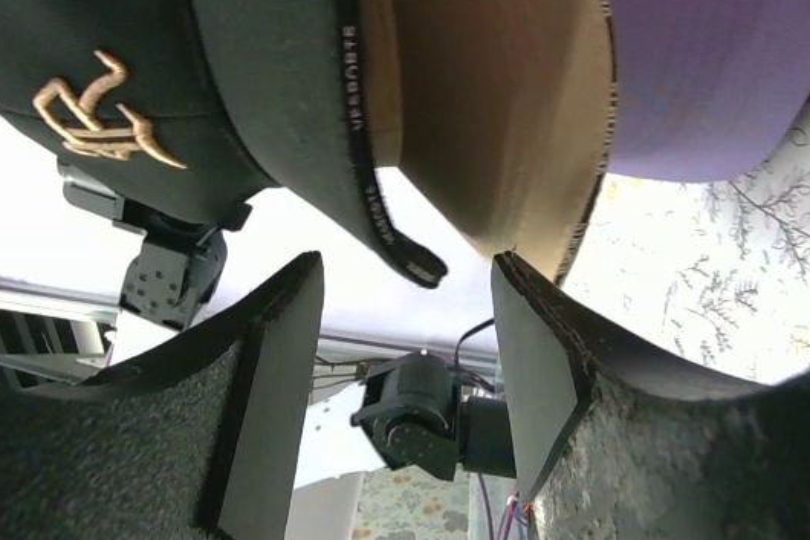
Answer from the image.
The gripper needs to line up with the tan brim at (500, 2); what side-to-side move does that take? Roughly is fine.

It comes to 2 cm to the right.

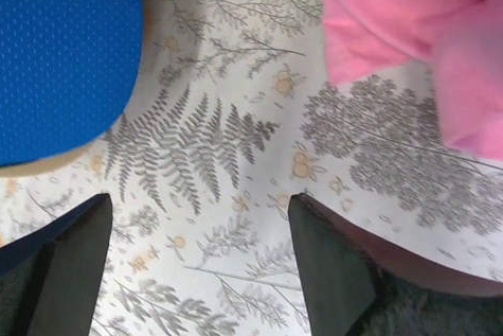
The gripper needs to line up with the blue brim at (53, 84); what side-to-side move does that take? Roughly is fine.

It comes to 8 cm to the left.

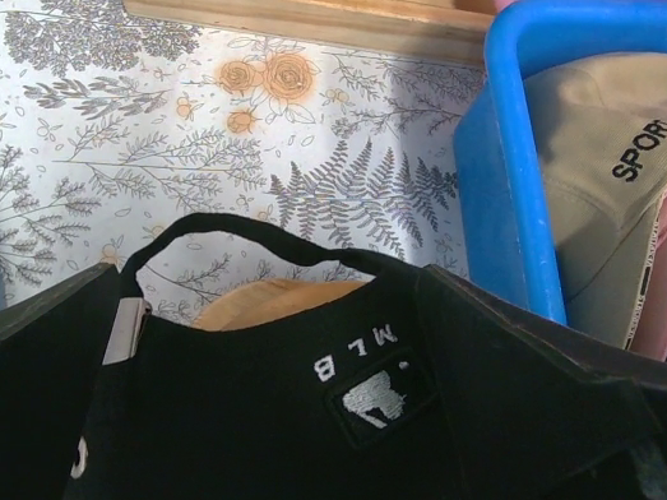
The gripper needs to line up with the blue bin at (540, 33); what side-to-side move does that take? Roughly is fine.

It comes to 17 cm to the right.

